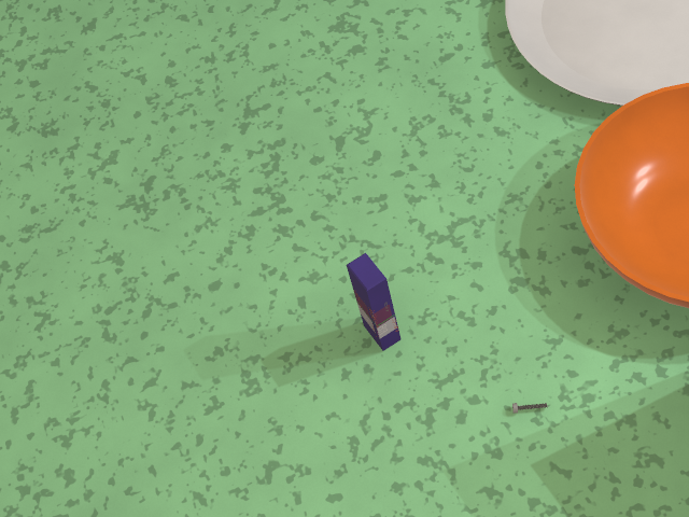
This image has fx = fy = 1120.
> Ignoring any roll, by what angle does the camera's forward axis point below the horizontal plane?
57 degrees
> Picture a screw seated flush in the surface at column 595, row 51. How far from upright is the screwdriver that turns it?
0 degrees
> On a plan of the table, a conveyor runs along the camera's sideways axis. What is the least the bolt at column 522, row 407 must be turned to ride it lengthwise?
1 degree
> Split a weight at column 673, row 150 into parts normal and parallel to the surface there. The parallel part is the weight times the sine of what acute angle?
34 degrees
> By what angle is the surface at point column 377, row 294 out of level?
90 degrees
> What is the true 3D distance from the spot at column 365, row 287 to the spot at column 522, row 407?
11 cm
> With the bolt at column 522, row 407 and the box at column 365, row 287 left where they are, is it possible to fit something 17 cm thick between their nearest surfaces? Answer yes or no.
no
